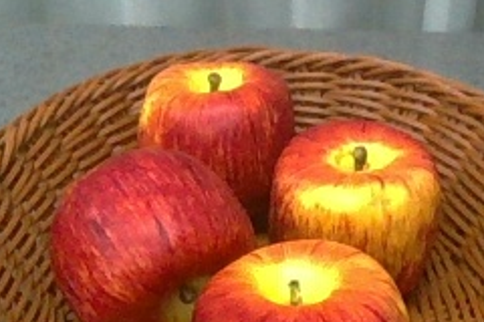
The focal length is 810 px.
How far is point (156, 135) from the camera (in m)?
0.333
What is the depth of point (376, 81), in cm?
39.4
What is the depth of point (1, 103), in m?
0.510
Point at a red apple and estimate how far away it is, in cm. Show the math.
Pixel: (357, 186)
Opposite edges: (278, 161), (435, 224)
Size in the image = √((435 − 278)² + (224 − 161)²) = 169 px
Real size ≈ 6.2 cm
Depth = focal length × real size / size in the image = 810 × 6.2 / 169 = 29.7 cm
